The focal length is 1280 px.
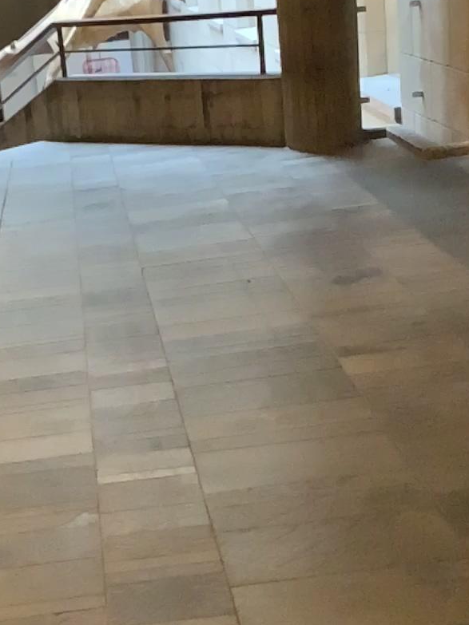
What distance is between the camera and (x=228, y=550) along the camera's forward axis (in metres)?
3.32

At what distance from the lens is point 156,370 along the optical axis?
4.70m

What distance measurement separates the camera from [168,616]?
301 centimetres

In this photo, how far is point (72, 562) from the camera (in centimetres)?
332

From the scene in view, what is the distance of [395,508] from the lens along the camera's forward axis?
3476 millimetres
